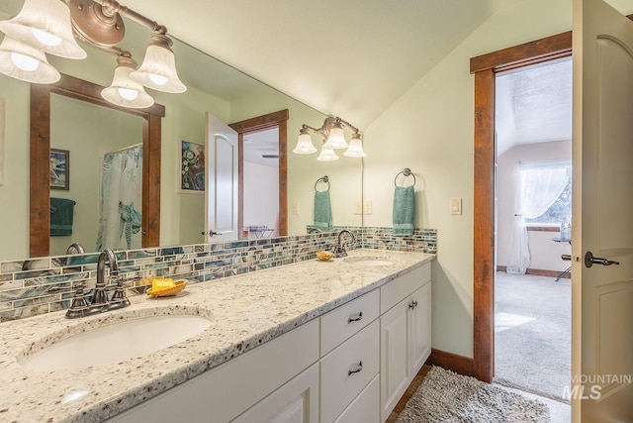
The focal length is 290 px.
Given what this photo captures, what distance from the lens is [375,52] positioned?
5.83 feet

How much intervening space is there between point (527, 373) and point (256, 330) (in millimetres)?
2170

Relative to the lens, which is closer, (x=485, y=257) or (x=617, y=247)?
(x=617, y=247)

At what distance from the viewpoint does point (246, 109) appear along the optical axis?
1.54 meters

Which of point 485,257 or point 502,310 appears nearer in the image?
point 485,257

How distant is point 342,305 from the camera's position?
1.07m

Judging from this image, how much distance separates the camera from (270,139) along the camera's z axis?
1.74 meters

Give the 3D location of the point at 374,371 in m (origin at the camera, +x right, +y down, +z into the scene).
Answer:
(0.26, 0.73, 1.30)

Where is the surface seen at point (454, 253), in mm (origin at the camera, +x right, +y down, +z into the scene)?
(972, 293, 2023)

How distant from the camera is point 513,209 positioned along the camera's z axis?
5.27 metres

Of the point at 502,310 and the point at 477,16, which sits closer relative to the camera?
the point at 477,16

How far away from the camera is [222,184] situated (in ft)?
4.66

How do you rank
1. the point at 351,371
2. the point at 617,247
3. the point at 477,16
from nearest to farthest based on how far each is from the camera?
the point at 351,371, the point at 617,247, the point at 477,16

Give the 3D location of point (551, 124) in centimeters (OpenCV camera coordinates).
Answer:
(346, -128, 423)

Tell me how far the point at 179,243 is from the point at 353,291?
0.74 meters

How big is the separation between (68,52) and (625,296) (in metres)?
2.45

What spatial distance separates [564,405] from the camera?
1652 mm

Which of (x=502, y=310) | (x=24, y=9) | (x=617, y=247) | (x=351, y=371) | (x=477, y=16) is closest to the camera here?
(x=24, y=9)

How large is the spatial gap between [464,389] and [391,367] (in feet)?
2.34

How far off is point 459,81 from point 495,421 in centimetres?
208

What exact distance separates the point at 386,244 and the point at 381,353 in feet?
3.53

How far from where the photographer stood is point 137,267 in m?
1.04

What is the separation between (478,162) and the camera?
6.29 ft
